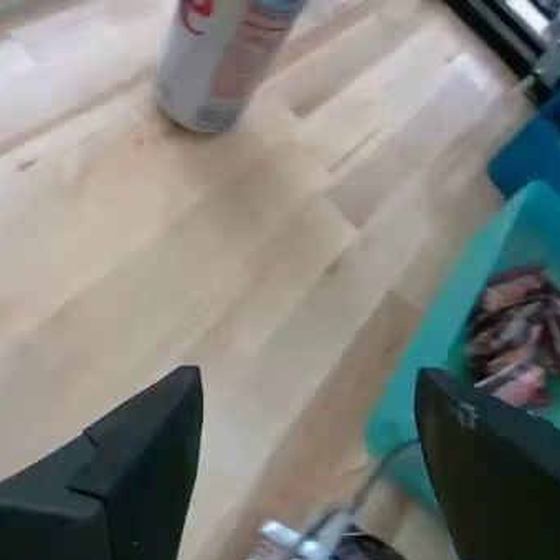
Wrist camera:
* **in-hand camera vertical offset from the tool axis to the can located at (227, 33):** Up: 3.7 inches.
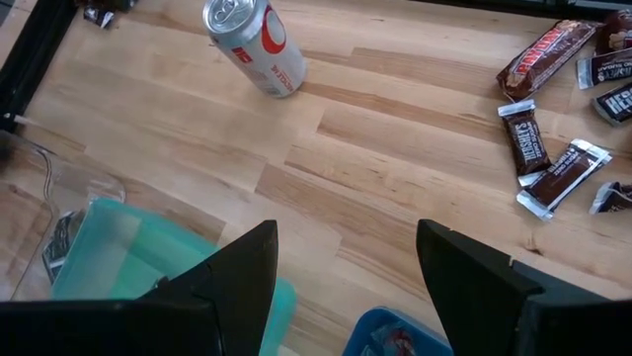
* **in-hand camera vertical offset from the tool axis to the maroon-brown candy bar located at (531, 68):** Up: 1.8 inches.
